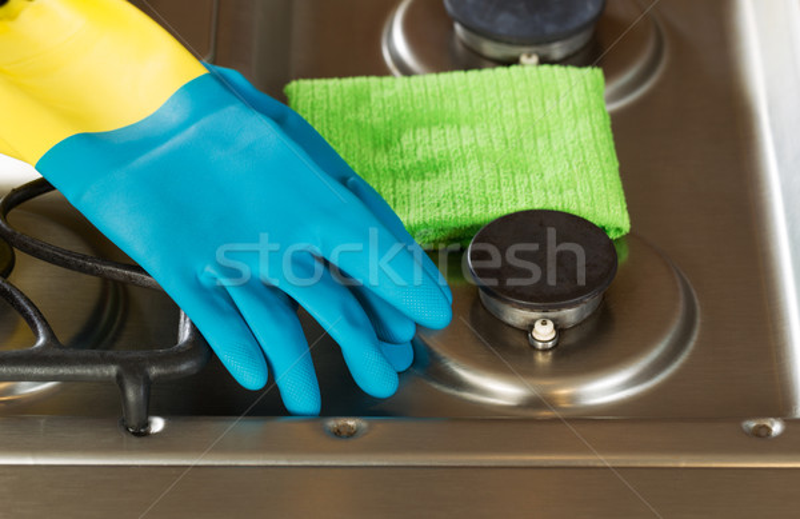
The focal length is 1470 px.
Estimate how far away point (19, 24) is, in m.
0.712
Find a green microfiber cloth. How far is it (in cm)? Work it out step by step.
Pixel: (475, 146)
Endpoints: (291, 106), (616, 162)
Size in the image = sqrt((616 - 291)^2 + (162 - 106)^2) = 330 px
Actual size: about 16.7 cm
Depth = focal length * actual size / size in the image = 1470 * 16.7 / 330 = 74.4 cm
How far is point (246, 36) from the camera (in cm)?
81.6
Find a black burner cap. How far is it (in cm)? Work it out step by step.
Pixel: (543, 259)
Endpoints: (468, 256), (616, 263)
Size in the image = sqrt((616 - 468)^2 + (263 - 256)^2) = 148 px
Actual size: about 6.8 cm
Depth = focal length * actual size / size in the image = 1470 * 6.8 / 148 = 67.5 cm
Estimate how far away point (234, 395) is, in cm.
67.4
